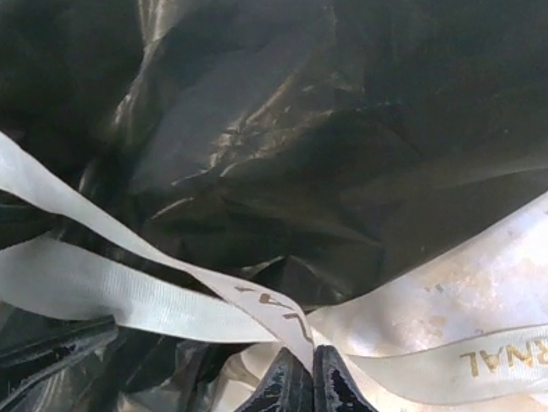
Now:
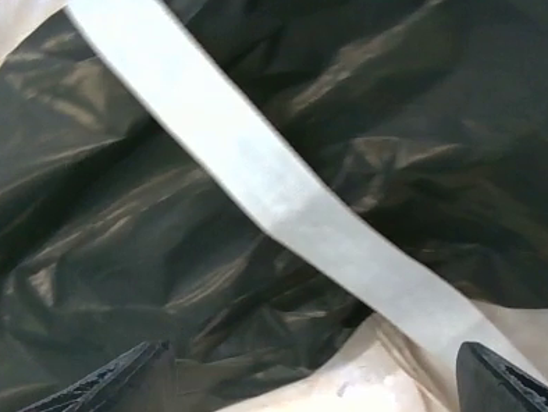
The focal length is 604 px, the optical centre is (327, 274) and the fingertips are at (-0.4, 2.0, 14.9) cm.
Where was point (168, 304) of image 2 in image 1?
out of view
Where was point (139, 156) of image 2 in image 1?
out of view
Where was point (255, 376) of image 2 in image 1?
out of view
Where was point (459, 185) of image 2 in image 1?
[210, 213]
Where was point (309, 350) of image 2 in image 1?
out of view
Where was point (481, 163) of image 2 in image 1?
[212, 185]
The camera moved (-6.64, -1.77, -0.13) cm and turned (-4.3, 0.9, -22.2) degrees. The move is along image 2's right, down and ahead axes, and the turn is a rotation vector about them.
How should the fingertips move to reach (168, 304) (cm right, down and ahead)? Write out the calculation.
Match in image 1: out of view, so can't triangulate
Estimated depth ~ 22.7 cm
Right of the camera = (x - centre x) * depth / focal length = (168 - 327) * 22.7 / 604 = -6.0 cm
Down from the camera = (y - centre y) * depth / focal length = (304 - 274) * 22.7 / 604 = 1.1 cm
Offset = (right, down, depth) - fingertips = (-6.0, 1.1, 22.7) - (-0.4, 2.0, 14.9) = (-5.6, -0.9, 7.8) cm
Between the fingers? no
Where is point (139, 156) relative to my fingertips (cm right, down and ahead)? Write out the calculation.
Match in image 1: out of view, so can't triangulate
Estimated depth ~ 21.9 cm
Right of the camera = (x - centre x) * depth / focal length = (139 - 327) * 21.9 / 604 = -6.8 cm
Down from the camera = (y - centre y) * depth / focal length = (156 - 274) * 21.9 / 604 = -4.3 cm
Offset = (right, down, depth) - fingertips = (-6.8, -4.3, 21.9) - (-0.4, 2.0, 14.9) = (-6.4, -6.3, 7.0) cm
Between the fingers? no
